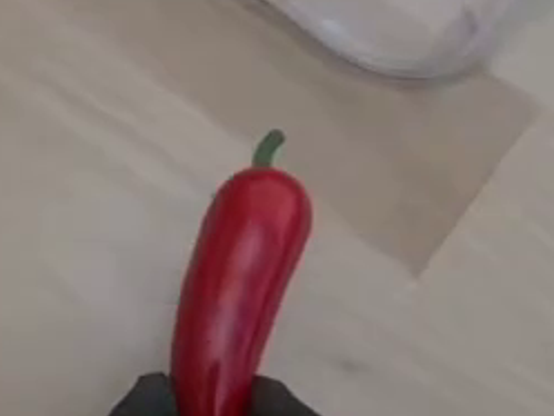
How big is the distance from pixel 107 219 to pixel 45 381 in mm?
35

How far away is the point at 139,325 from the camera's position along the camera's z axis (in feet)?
0.462

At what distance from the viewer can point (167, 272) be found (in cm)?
14.5

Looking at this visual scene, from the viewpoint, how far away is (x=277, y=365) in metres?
0.144

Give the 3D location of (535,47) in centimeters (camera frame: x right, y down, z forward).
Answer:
(5.6, -3.5, 17.8)

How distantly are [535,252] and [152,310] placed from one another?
0.081 meters

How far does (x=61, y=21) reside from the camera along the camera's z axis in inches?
6.24

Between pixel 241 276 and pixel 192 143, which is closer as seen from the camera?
pixel 241 276

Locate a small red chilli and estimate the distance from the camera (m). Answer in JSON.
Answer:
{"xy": [236, 312], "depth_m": 0.108}

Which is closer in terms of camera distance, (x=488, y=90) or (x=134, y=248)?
(x=134, y=248)

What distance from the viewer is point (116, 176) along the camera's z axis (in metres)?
0.150

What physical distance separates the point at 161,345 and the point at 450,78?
0.087 meters

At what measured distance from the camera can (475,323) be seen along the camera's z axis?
15.5 centimetres

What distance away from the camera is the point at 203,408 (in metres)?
0.101

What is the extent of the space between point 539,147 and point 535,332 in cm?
4.1

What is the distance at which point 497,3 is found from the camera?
7.07 inches

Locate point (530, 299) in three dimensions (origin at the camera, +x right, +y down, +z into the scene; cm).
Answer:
(5.1, 1.9, 15.9)

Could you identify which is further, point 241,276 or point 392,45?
point 392,45
